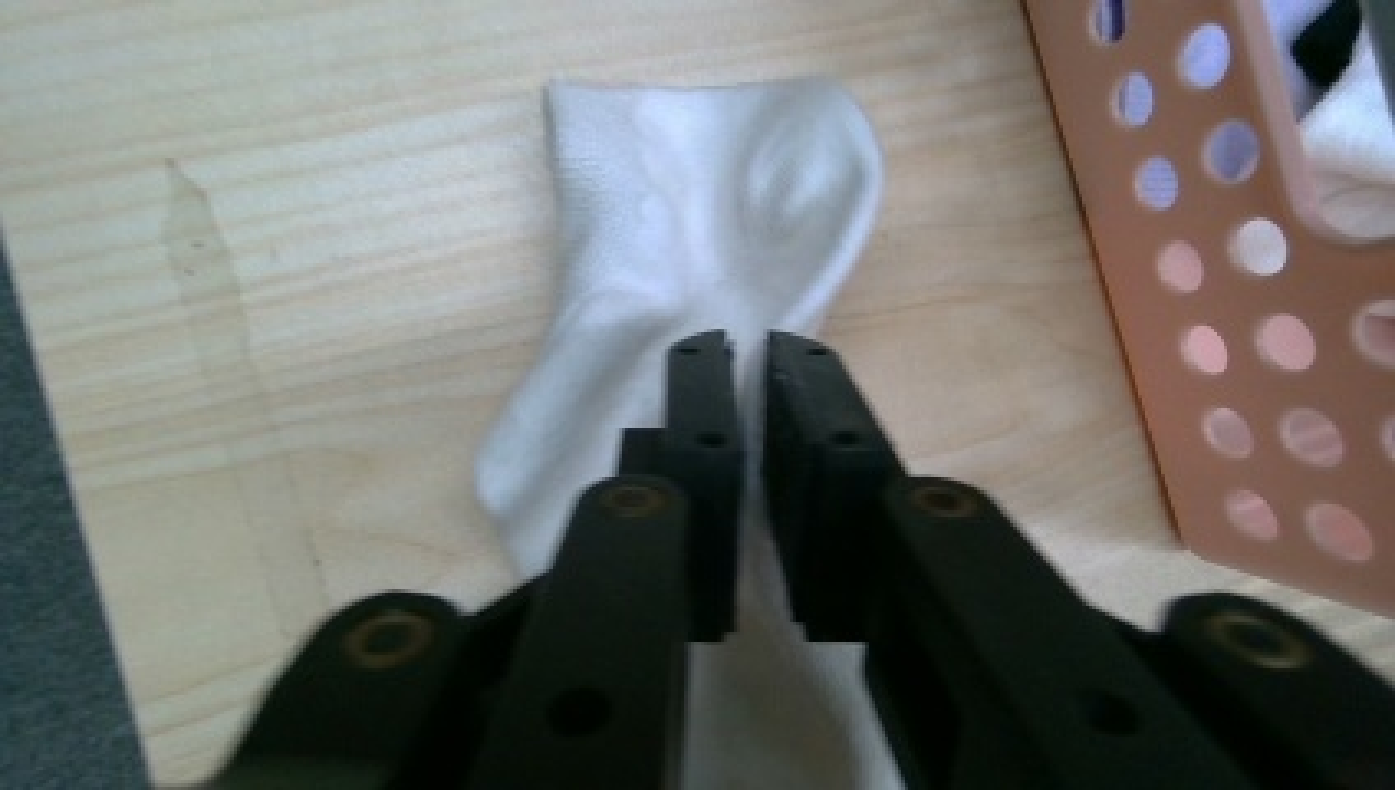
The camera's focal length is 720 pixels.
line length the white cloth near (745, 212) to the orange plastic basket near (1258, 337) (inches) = 3.4
